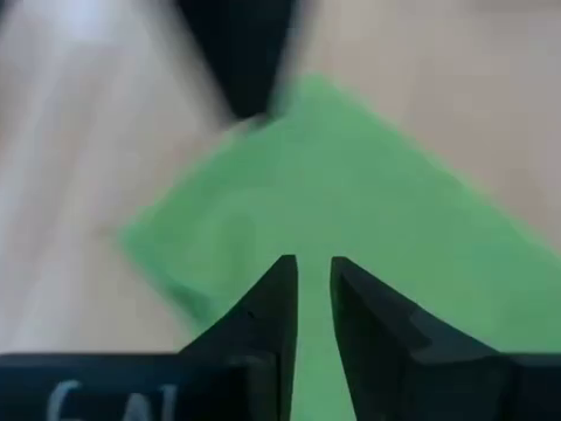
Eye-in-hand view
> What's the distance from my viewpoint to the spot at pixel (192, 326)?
Its depth is about 18.6 centimeters.
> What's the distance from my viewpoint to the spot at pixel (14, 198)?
Its depth is about 21.6 centimeters.
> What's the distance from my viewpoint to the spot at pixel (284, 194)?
Its depth is about 20.7 centimeters.
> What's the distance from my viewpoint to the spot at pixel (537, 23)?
Its depth is about 24.1 centimeters.
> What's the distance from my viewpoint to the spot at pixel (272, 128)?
Its depth is about 22.3 centimeters.
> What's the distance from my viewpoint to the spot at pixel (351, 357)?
Its depth is about 8.8 centimeters.
